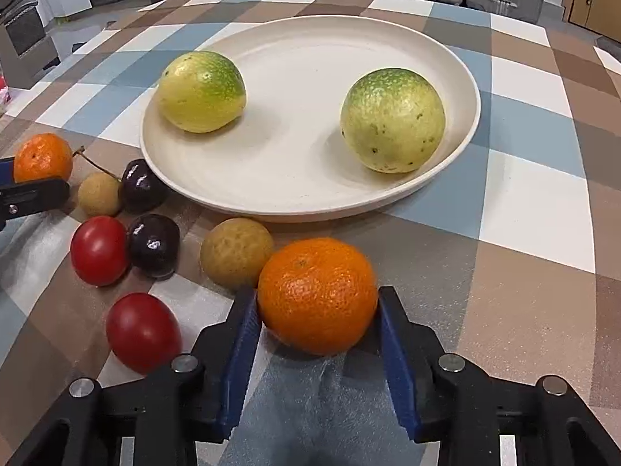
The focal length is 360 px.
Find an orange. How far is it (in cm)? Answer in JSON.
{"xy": [317, 286], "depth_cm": 11.3}
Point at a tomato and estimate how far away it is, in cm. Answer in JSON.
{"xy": [143, 333], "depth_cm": 12.2}
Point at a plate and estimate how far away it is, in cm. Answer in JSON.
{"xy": [281, 163], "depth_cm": 20.6}
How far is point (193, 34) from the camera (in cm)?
36.4
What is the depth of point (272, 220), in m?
0.157
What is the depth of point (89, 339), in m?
0.147
